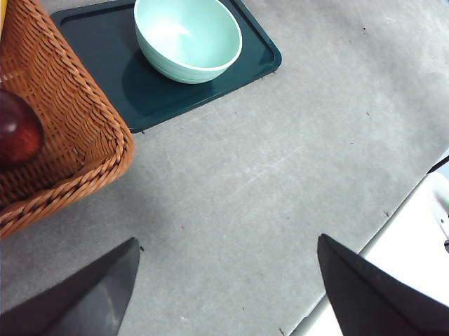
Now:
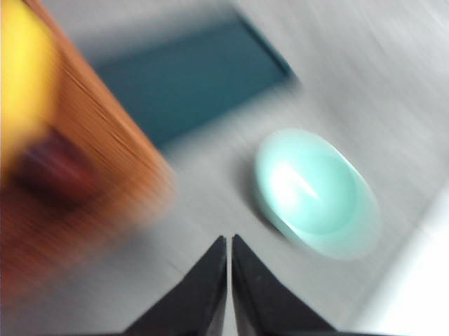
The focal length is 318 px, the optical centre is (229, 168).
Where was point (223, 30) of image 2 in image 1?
out of view
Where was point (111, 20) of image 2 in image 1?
out of view
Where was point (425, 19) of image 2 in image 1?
out of view
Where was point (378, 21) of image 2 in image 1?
out of view
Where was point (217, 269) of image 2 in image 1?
on the gripper
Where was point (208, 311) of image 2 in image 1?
on the gripper
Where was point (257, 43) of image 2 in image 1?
out of view
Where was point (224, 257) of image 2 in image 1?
on the gripper
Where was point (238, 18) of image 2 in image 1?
out of view
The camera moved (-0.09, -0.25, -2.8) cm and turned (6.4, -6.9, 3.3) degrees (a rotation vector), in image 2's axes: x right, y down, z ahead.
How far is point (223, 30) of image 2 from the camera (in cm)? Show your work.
Same point in image 1: out of view, so can't triangulate
Depth by eye ≈ 52.0 cm
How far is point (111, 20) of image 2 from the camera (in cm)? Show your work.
Same point in image 1: out of view, so can't triangulate
Depth by eye ≈ 46.7 cm
